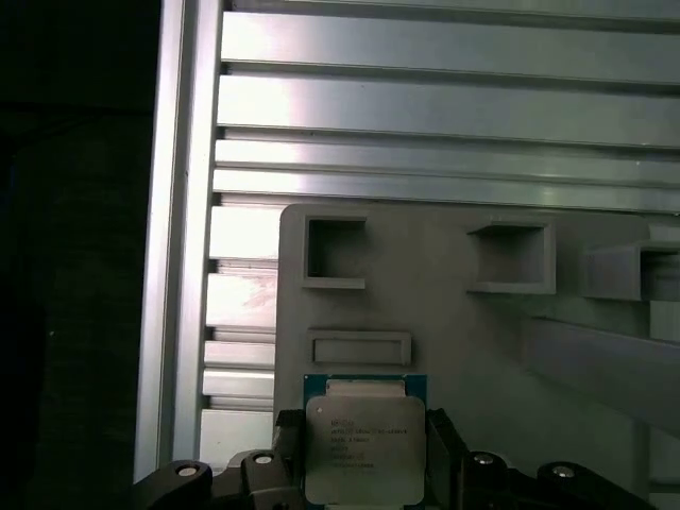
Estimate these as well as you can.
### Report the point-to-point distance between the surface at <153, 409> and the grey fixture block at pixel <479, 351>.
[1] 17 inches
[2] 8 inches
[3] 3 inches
[2]

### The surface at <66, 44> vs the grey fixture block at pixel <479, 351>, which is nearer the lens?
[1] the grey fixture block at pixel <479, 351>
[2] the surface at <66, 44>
[1]

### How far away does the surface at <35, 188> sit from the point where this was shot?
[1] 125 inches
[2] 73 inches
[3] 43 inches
[3]

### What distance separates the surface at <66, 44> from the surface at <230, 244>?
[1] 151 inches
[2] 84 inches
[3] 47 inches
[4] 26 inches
[3]

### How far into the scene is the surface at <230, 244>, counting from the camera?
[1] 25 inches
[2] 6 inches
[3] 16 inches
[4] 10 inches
[4]

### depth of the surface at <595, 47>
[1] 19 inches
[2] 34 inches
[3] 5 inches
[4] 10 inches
[4]

